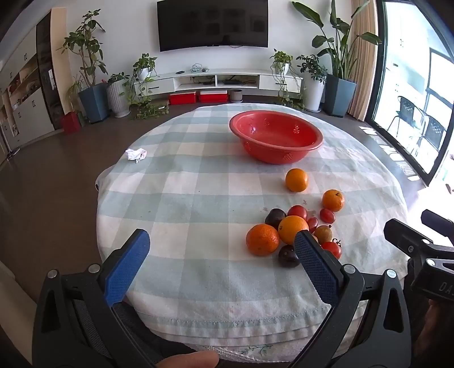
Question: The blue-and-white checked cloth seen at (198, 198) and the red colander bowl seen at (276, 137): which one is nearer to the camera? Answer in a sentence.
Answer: Measured from the camera, the closer of the blue-and-white checked cloth seen at (198, 198) and the red colander bowl seen at (276, 137) is the blue-and-white checked cloth.

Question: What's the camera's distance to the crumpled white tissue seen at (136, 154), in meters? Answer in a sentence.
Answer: Measured from the camera, the crumpled white tissue seen at (136, 154) is 0.335 m away.

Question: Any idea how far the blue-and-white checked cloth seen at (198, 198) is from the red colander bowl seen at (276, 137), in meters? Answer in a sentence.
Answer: The direct distance between the blue-and-white checked cloth seen at (198, 198) and the red colander bowl seen at (276, 137) works out to 0.259 m.

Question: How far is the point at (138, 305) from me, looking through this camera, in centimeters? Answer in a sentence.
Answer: The estimated depth of the point at (138, 305) from the camera is 14.2 cm.

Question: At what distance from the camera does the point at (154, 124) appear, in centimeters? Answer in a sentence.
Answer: Seen from the camera, the point at (154, 124) lies at a depth of 167.7 cm.

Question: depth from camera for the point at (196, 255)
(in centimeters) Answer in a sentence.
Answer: Seen from the camera, the point at (196, 255) lies at a depth of 19.8 cm.

